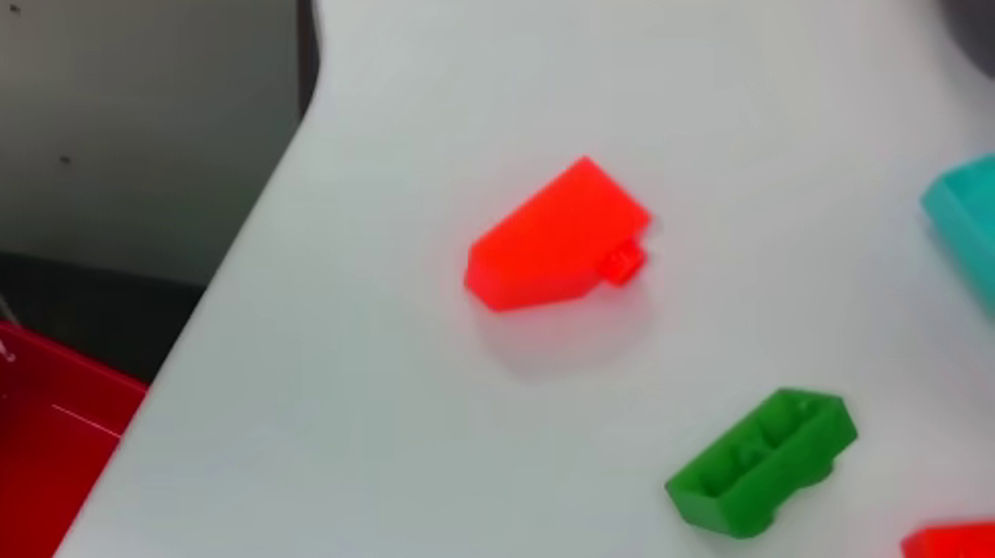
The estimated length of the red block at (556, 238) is 3.5 cm.
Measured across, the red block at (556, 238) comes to 2.1 cm.
